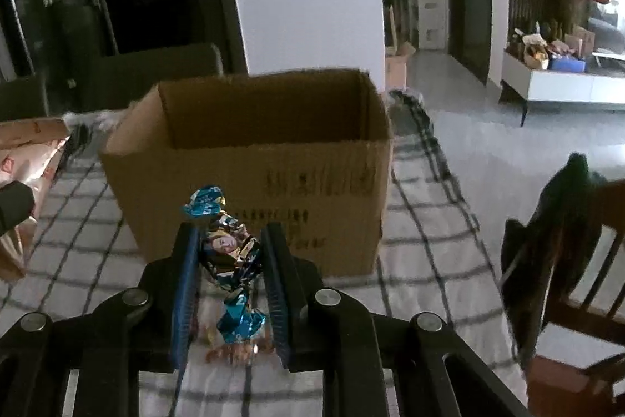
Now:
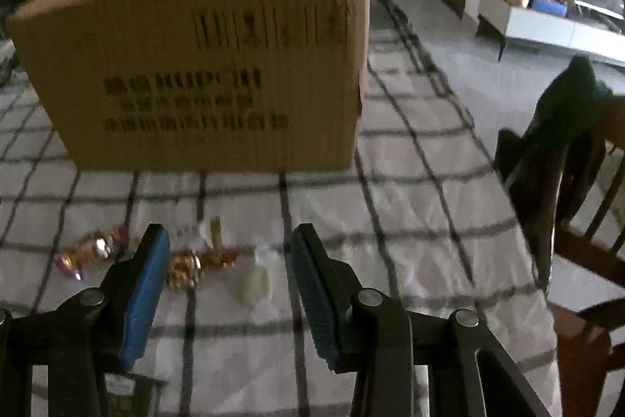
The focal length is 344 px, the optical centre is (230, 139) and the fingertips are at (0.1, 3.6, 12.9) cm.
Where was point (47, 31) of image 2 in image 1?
[136, 165]
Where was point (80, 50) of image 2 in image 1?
[164, 184]
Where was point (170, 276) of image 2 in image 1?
[234, 357]
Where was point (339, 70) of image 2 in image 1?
[366, 212]
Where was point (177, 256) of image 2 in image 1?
[240, 343]
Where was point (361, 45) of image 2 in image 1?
[384, 193]
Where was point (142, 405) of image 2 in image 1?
out of view
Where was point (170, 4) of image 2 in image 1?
[244, 163]
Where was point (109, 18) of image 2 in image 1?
[192, 163]
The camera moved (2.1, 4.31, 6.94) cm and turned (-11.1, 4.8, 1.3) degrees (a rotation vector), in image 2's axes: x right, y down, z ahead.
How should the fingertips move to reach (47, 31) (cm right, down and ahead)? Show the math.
Match in image 1: (136, 165)
Lens distortion: too large to triangulate
Estimated depth ≈ 19.0 cm
Right of the camera ≈ -11.7 cm
Down from the camera ≈ -7.0 cm
From the fingertips = (right, down, depth) − fingertips = (-11.7, -7.0, 19.0) − (0.1, 3.6, 12.9) = (-11.8, -10.6, 6.1) cm
Would closing now pinch that exact spot? no
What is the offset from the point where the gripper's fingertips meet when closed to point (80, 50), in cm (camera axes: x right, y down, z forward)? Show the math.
Match in image 1: (164, 184)
Lens distortion: too large to triangulate
Estimated depth ≈ 19.8 cm
Right of the camera ≈ -9.5 cm
Down from the camera ≈ -5.7 cm
From the fingertips = (right, down, depth) − fingertips = (-9.5, -5.7, 19.8) − (0.1, 3.6, 12.9) = (-9.6, -9.3, 6.9) cm
Would closing now pinch that exact spot? no
